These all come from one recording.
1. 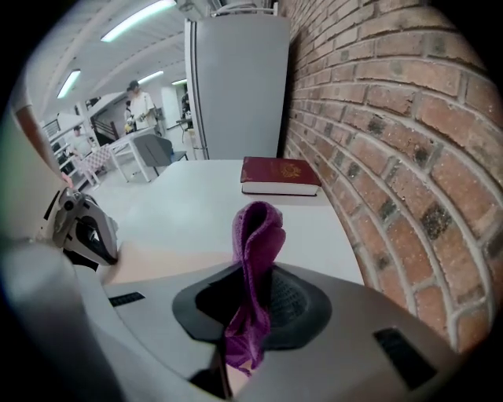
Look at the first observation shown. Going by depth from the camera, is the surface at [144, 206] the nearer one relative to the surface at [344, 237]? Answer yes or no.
no
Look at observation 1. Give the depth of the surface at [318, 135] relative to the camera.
38.1 cm
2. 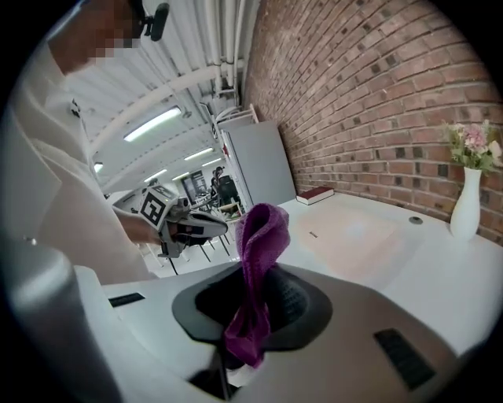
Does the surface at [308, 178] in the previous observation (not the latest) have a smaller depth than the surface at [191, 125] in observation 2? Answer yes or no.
yes
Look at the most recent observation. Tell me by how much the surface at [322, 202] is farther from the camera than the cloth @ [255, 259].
60.5 cm
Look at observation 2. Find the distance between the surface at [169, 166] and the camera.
389.1 cm
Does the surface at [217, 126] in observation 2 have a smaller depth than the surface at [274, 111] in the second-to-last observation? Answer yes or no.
no
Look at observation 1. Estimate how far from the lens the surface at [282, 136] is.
83.7 cm
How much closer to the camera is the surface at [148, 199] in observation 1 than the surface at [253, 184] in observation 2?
90.2 cm
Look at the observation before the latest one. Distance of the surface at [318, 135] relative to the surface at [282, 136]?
52.5 cm
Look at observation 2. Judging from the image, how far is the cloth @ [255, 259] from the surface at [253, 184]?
115.4 cm
